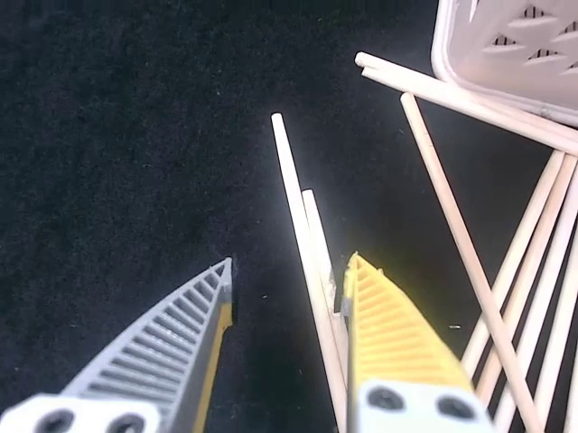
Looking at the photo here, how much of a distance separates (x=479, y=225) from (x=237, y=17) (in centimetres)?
14.2

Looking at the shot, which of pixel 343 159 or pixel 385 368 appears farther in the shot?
pixel 343 159

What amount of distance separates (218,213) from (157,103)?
0.056 metres

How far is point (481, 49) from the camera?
16.2cm

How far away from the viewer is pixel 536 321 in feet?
0.534

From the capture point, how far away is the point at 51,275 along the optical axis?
16.0 centimetres

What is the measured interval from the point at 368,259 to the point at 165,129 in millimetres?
101

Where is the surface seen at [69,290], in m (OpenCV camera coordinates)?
(-0.080, 0.030, 0.159)

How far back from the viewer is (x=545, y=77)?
163 mm

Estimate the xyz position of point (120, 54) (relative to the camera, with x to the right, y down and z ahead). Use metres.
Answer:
(-0.071, -0.070, 0.184)

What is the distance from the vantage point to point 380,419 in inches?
2.88

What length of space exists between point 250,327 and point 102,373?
7.9 centimetres

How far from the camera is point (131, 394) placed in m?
0.079

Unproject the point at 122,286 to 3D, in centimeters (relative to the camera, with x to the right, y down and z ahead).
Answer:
(-6.1, 2.9, 16.0)

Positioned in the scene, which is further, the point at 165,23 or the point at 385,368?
the point at 165,23

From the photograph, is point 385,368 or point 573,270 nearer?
point 385,368

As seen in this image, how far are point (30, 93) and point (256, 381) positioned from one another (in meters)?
0.153

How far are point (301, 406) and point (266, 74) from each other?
13.8cm

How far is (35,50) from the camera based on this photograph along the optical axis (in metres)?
0.183

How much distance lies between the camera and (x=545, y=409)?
15.4 centimetres

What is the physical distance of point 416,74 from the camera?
7.26 inches
